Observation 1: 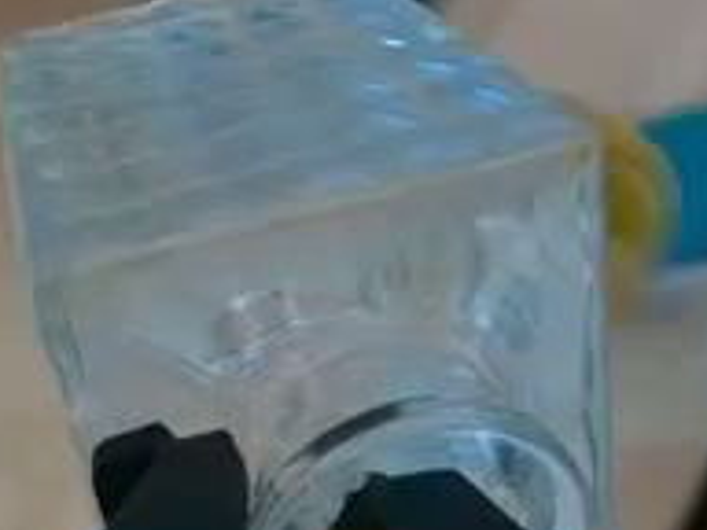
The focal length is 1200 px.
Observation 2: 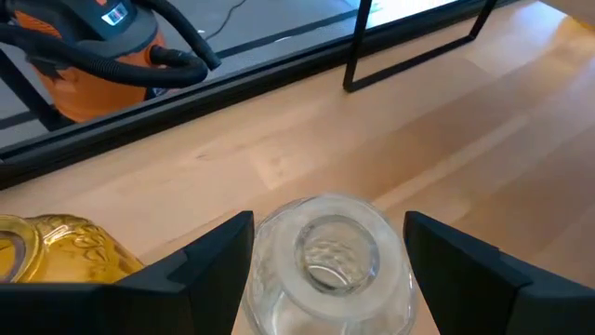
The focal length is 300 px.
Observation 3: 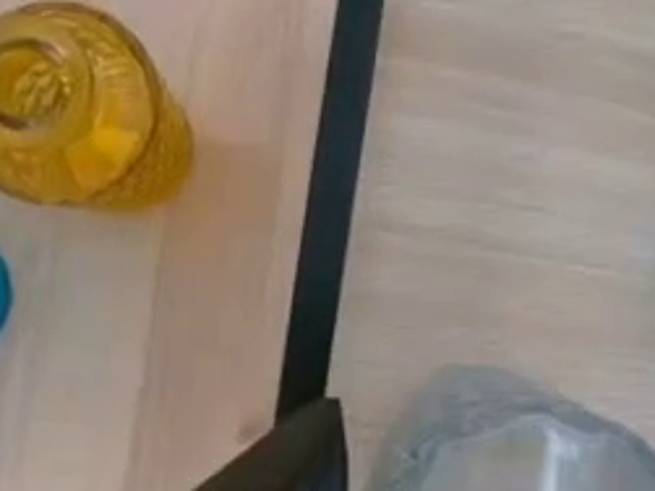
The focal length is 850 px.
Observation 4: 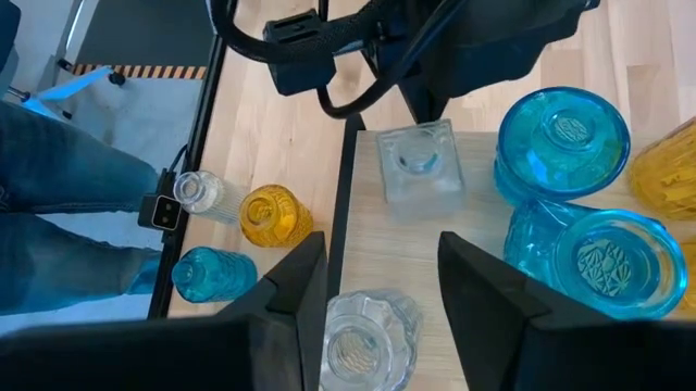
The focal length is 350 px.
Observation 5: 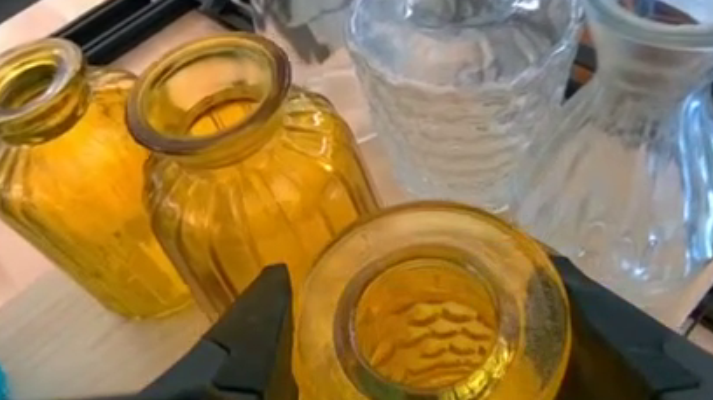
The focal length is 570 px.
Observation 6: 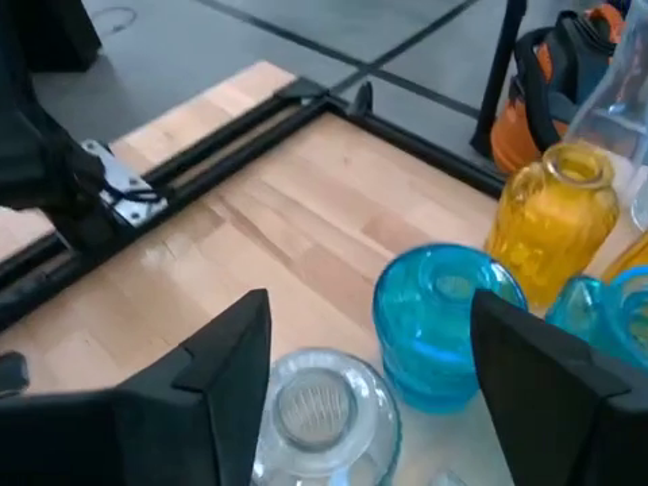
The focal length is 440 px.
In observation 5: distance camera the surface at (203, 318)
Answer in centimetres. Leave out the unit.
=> 21.1
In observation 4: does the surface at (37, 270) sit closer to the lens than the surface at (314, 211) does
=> Nope
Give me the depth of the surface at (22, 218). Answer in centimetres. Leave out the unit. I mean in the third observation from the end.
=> 66.3
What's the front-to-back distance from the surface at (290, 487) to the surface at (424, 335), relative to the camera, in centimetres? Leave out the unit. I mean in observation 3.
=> 14.2
